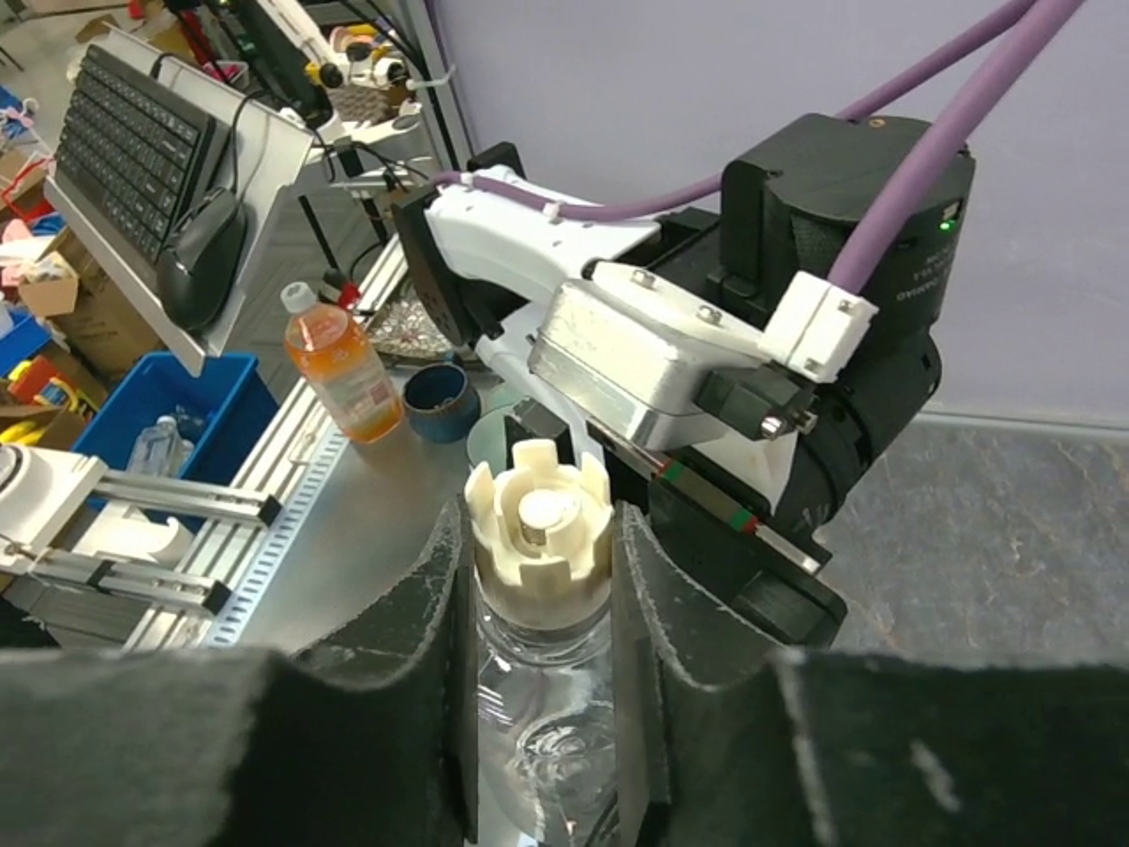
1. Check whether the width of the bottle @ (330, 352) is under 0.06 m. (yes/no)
No
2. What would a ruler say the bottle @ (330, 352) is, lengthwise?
Roughly 0.197 m at its longest.
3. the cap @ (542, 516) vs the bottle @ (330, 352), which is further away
The bottle is the farther one.
